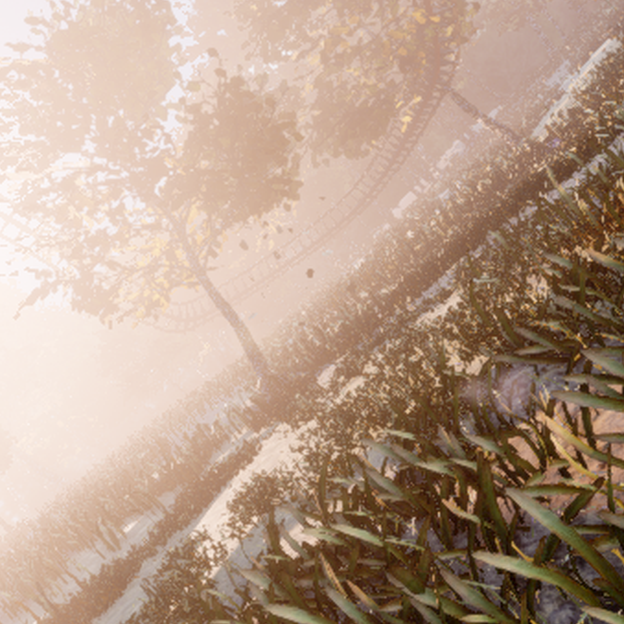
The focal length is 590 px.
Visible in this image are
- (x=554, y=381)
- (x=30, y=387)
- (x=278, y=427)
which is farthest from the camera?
(x=30, y=387)

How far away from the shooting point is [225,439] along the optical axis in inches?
800

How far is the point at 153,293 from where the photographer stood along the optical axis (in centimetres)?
2397

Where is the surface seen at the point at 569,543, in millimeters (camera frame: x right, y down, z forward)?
(1209, 1089, 2577)

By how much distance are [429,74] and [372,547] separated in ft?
123

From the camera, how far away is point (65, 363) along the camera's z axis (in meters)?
75.1

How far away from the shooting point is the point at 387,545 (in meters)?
4.18

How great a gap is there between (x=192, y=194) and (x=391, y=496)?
16641mm

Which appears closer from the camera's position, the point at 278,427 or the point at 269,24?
the point at 278,427

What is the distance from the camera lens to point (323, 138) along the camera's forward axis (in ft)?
123

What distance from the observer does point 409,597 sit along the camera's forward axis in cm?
309

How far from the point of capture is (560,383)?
545 cm

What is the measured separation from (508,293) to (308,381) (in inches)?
359

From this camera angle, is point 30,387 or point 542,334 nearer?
point 542,334

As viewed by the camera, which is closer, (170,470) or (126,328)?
(170,470)

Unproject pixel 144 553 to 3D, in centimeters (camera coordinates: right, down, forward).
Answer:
(-394, 581, 1398)

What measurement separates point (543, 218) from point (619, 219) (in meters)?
3.87

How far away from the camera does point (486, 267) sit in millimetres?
12400

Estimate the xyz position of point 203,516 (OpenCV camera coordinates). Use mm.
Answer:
(-2395, 4651, 13150)

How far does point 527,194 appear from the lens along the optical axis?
17462 millimetres

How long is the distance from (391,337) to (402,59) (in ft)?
75.8

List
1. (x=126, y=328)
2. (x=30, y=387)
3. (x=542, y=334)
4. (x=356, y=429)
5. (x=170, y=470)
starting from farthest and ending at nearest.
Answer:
(x=30, y=387)
(x=126, y=328)
(x=170, y=470)
(x=356, y=429)
(x=542, y=334)

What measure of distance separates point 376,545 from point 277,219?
225 ft
